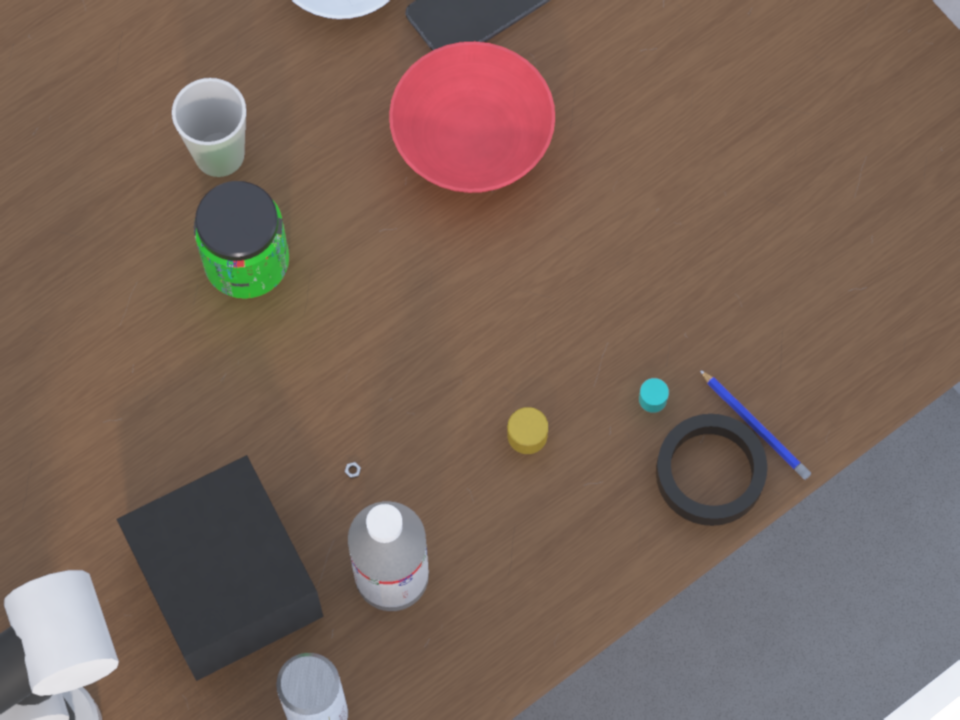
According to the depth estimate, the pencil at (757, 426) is 2.21 m from the camera.
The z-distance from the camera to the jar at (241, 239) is 2.17 m.
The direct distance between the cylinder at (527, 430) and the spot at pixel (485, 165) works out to 0.28 m.
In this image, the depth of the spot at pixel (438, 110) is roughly 2.32 m.
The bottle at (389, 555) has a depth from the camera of 2.02 m.
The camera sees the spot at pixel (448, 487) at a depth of 2.19 m.
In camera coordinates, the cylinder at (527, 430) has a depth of 2.18 m.
